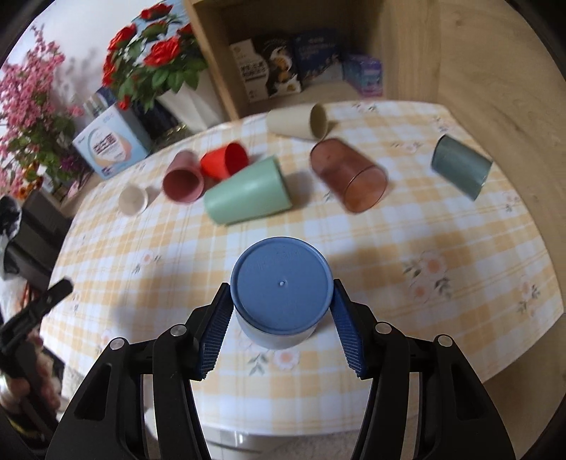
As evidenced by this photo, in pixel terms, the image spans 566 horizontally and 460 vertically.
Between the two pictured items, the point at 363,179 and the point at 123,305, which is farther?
the point at 123,305

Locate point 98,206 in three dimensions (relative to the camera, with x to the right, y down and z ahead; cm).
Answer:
(-54.2, -8.6, 48.4)

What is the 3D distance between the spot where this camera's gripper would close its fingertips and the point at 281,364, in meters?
0.11

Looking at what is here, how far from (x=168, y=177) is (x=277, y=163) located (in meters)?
0.19

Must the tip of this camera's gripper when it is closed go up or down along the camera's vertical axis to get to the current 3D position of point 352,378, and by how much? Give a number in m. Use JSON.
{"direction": "down", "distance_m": 0.098}

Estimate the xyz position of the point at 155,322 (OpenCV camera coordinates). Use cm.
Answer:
(-16.6, 11.7, 24.2)

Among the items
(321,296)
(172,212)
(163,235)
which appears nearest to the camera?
(321,296)

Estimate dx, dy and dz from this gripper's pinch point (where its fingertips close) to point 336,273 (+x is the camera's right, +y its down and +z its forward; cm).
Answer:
(6.1, 0.5, 10.1)

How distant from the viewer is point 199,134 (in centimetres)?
49.8

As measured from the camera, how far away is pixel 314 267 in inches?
4.38

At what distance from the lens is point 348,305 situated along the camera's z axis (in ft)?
0.30

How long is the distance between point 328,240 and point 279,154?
198mm

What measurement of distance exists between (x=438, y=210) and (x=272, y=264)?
10.13 inches

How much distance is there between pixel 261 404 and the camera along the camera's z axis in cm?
16.9

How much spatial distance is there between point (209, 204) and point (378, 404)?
26.8cm

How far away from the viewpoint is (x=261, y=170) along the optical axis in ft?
0.82

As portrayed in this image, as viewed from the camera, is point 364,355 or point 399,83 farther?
point 399,83

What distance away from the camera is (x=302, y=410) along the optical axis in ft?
0.52

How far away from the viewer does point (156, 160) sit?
1.655ft

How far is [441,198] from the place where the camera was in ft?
0.81

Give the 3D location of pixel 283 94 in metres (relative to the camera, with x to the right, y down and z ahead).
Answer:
(0.014, -0.448, 0.593)

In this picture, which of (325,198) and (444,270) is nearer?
(444,270)

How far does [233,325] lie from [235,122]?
0.45 m

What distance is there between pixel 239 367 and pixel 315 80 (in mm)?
798

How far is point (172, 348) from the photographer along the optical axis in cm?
6.3

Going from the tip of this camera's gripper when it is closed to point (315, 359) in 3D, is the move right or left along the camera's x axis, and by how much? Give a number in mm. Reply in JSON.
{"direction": "right", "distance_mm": 34}

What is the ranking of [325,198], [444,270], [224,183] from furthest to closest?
[325,198] → [224,183] → [444,270]
